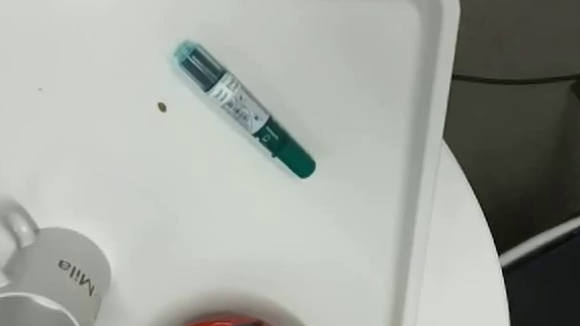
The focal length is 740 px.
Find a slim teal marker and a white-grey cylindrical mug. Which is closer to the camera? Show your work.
Slim teal marker: at (220, 84), depth ≈ 52.5 cm
White-grey cylindrical mug: at (17, 309), depth ≈ 58.2 cm
Depths: 52.5 < 58.2
Closer: slim teal marker
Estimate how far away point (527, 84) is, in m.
1.34
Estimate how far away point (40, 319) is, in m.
0.60
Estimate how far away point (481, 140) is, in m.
1.39
